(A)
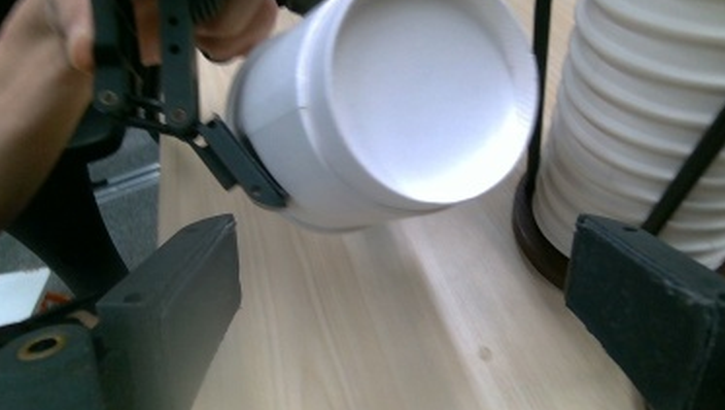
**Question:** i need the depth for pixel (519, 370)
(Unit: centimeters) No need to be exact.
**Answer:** 18

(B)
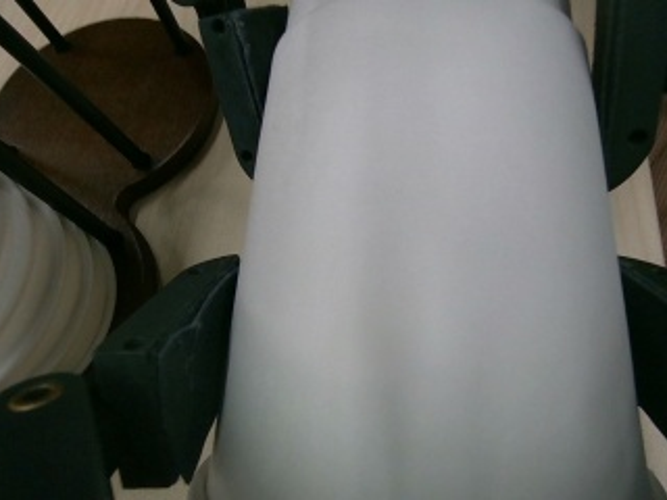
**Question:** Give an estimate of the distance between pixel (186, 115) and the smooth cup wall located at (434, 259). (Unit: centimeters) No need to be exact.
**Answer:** 18

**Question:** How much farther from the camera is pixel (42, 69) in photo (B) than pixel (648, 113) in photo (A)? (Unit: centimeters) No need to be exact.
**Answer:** 2

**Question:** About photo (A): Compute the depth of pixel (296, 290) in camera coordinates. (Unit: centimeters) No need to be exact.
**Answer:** 22

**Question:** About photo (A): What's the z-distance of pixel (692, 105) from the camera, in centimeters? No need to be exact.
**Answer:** 12

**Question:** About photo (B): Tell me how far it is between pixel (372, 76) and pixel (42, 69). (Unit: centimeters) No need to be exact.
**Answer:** 13

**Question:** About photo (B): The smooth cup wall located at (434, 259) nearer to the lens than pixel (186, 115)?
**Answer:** yes

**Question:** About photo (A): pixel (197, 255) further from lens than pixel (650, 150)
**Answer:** no

